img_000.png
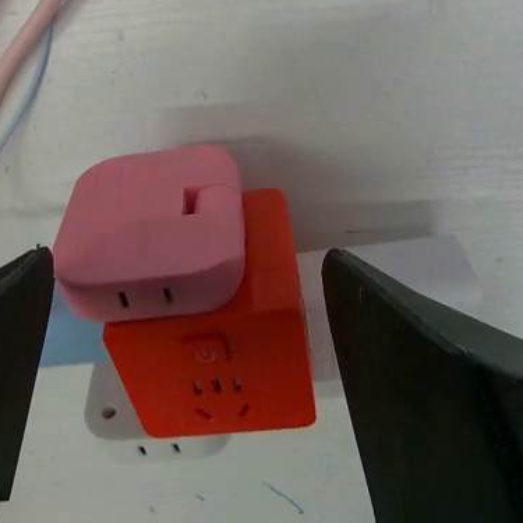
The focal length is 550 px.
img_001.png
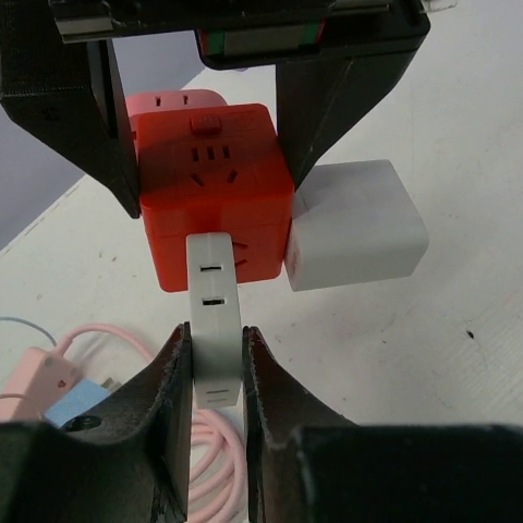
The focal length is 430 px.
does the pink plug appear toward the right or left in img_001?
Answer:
left
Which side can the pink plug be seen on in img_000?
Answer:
left
